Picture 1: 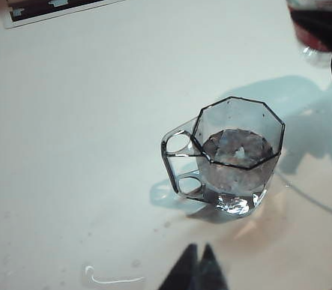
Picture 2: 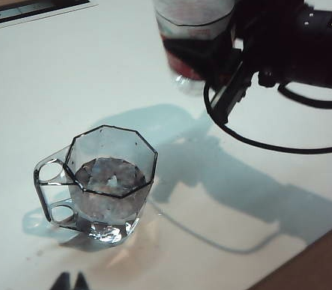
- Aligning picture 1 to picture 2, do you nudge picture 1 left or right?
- left
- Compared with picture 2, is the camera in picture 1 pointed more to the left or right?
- left
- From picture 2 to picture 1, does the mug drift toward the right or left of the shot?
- right
